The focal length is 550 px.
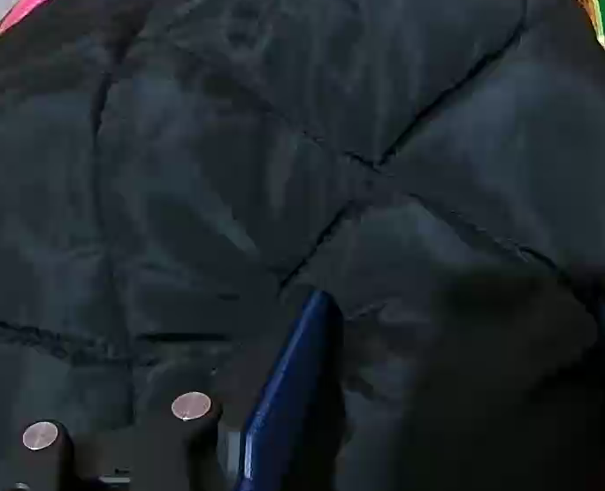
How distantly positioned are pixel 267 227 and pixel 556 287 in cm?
7.4

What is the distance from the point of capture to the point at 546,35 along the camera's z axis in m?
0.116

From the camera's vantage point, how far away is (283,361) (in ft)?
0.309

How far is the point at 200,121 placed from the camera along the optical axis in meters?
0.155

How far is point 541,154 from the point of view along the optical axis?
0.110 meters

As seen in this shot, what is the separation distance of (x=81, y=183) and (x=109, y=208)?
17 mm

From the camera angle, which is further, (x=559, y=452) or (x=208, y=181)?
(x=208, y=181)

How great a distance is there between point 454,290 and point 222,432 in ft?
0.181

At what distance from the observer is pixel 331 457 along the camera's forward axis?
0.102m

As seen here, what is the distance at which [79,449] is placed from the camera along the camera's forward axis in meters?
0.083

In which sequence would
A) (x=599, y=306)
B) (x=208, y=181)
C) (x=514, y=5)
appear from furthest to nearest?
(x=208, y=181), (x=514, y=5), (x=599, y=306)

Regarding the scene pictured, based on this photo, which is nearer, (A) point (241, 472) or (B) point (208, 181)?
(A) point (241, 472)

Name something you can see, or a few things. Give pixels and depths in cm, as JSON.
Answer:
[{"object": "jacket", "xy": [247, 118], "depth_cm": 15.2}]

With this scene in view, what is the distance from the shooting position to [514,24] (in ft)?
0.397

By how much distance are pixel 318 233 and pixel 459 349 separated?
48 millimetres

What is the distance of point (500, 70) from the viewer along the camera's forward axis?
0.118m

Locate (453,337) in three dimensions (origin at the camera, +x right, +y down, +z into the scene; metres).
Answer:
(0.029, 0.019, 0.104)

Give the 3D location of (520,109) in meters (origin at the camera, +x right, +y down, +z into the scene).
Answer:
(0.049, -0.030, 0.113)
